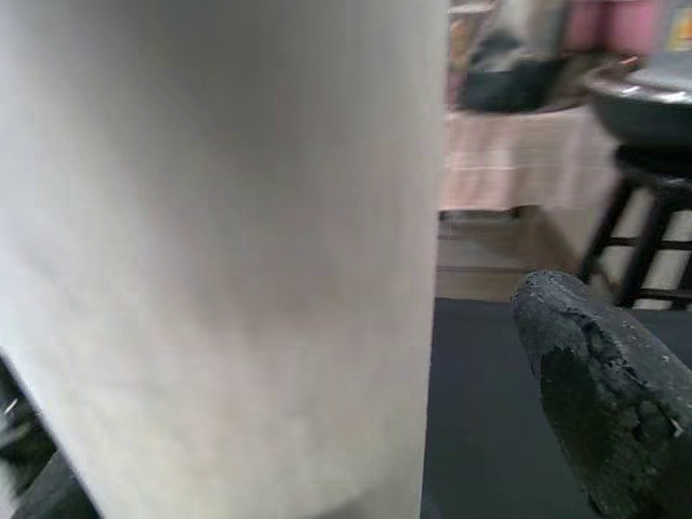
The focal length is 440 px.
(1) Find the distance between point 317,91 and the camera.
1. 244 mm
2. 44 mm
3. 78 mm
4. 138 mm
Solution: 2. 44 mm
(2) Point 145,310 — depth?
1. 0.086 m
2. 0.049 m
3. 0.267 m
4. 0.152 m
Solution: 2. 0.049 m
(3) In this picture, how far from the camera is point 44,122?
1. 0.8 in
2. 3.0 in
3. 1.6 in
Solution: 3. 1.6 in
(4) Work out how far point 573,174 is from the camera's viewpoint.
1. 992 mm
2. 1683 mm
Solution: 1. 992 mm
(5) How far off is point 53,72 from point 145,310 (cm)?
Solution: 2.5 cm
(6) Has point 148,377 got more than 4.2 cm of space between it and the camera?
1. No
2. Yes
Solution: 2. Yes
